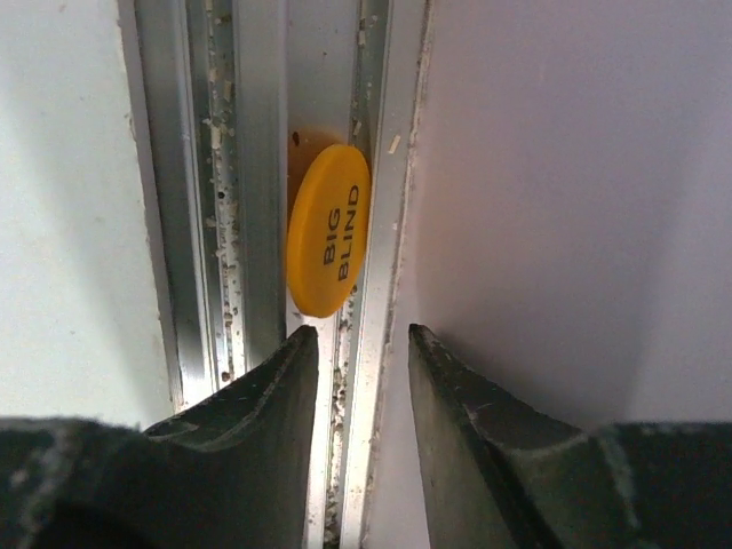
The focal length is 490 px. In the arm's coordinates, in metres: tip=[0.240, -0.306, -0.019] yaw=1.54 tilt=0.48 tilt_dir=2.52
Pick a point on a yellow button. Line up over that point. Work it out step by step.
Yellow button: at (329, 211)
Going straight down, the gripper lands at: (341, 294)
Error right in the picture ≈ -0.009 m
Error up in the picture ≈ 0.040 m
Picture right, in the arm's axes = (cos(yaw), sin(yaw)) = (cos(1.54), sin(1.54)) = (0.031, 1.000)
Picture up, in the arm's axes = (-sin(yaw), cos(yaw)) = (-1.000, 0.031)
Move = error right * picture right + error up * picture up = -0.009 * (0.031, 1.000) + 0.040 * (-1.000, 0.031) = (-0.040, -0.008) m
Target = tip + move = (0.240, -0.306) + (-0.040, -0.008) = (0.200, -0.314) m
Length of the move = sqrt((-0.040)^2 + (-0.008)^2) = 0.041 m
Already lined up (within 0.02 m)? 0.041 >= 0.02, so no
